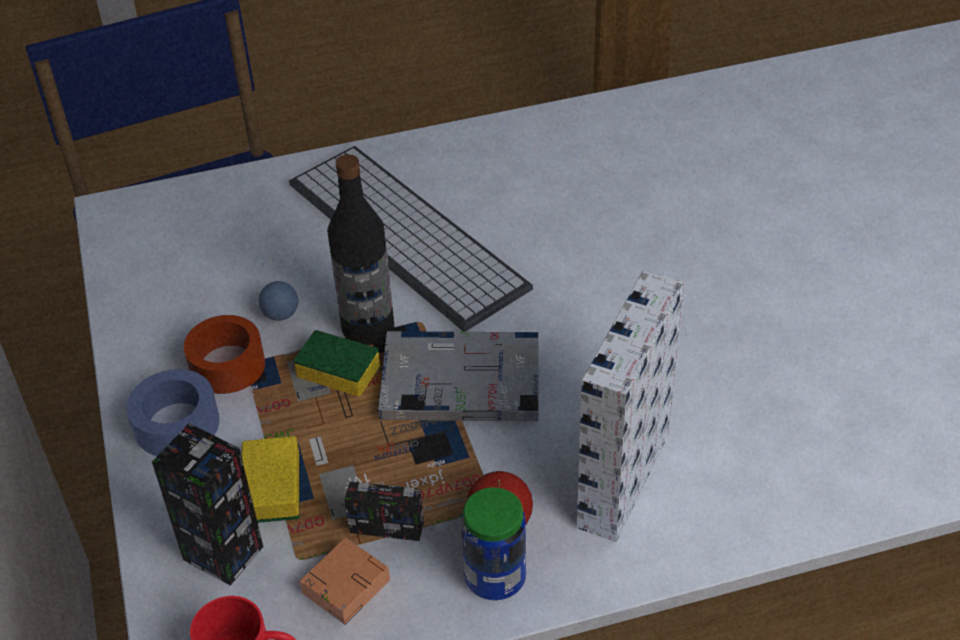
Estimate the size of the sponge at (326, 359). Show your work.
Actual size ≈ 10.7 cm
Edge pixels: (300, 351), (373, 374)
Apparent size = sqrt((373 - 300)^2 + (374 - 351)^2) = 77 px
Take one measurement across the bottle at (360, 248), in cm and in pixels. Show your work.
Actual size ≈ 7.4 cm
Edge pixels: (330, 253), (385, 245)
Apparent size = sqrt((385 - 330)^2 + (253 - 245)^2) = 56 px
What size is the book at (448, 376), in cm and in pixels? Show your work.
Actual size ≈ 21.2 cm
Edge pixels: (382, 376), (538, 376)
Apparent size = 538 - 382 = 156 px
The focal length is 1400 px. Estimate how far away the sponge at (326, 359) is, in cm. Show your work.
Distance from the camera = focal length * actual size / apparent size = 1400 * 10.7 / 77 = 194.5 cm
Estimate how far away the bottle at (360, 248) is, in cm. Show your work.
Distance from the camera = focal length * actual size / apparent size = 1400 * 7.4 / 56 = 185.0 cm
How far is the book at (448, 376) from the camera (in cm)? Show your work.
Distance from the camera = focal length * actual size / apparent size = 1400 * 21.2 / 156 = 190.3 cm
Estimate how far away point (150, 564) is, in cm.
171.9
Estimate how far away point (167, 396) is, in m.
1.887
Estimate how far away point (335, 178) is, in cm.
219.8
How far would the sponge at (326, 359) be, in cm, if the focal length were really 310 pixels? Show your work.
Distance from the camera = focal length * actual size / apparent size = 310 * 10.7 / 77 = 43.1 cm
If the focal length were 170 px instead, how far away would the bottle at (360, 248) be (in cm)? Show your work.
Distance from the camera = focal length * actual size / apparent size = 170 * 7.4 / 56 = 22.5 cm
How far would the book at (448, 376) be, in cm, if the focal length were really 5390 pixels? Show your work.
Distance from the camera = focal length * actual size / apparent size = 5390 * 21.2 / 156 = 732.5 cm
